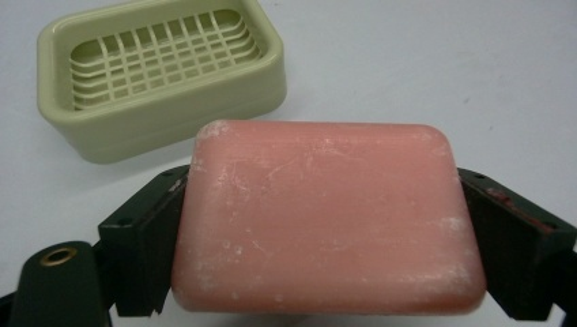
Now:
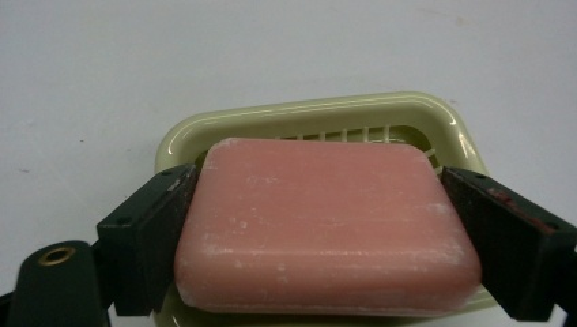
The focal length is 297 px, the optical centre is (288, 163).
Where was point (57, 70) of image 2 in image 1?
out of view
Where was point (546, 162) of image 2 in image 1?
[340, 27]
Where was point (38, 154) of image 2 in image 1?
out of view
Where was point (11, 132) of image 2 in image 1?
out of view
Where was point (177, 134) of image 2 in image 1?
[52, 27]
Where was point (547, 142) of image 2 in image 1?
[342, 16]
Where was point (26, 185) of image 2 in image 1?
out of view
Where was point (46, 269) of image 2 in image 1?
on the gripper
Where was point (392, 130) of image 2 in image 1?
[215, 14]
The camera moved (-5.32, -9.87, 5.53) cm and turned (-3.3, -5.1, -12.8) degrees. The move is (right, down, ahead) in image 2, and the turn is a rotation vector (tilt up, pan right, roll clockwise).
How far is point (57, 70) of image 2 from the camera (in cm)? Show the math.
Same point in image 1: out of view, so can't triangulate
Depth ≈ 16.5 cm
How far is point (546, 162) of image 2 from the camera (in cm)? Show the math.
Same point in image 1: (340, 27)
Lens distortion: small
Corrected for the turn = (340, 27) rotated by (3.3, 5.1, 12.8) degrees = (402, 21)
Shift in x = 402 - 546 = -144 px
Pixels from centre = 402 - 288 = 114 px
Depth = (focal length * move right - pixels from centre * move ahead) / shift = (297 * (-5.32) - 114 * 5.53) / (-144) = (-1580.04 - 630.42) / (-144) = -2210.46 / (-144) = 15.4 cm
